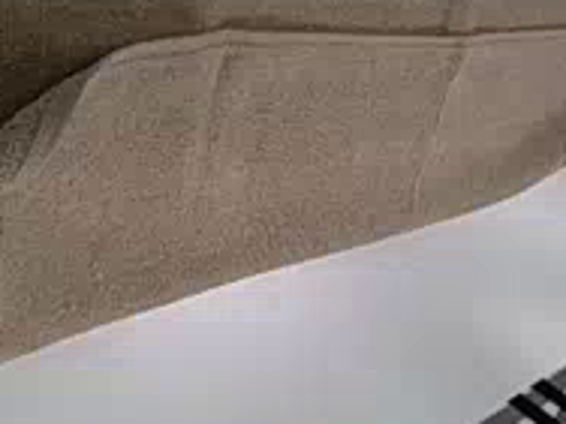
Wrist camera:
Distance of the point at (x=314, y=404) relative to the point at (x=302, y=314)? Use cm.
12.3 cm.

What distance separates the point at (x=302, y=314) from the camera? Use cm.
47.6 cm.

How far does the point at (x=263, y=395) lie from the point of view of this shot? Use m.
0.498 m.

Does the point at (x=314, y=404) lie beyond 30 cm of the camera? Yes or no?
Yes.

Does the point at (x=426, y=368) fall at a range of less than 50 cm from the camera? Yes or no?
No.

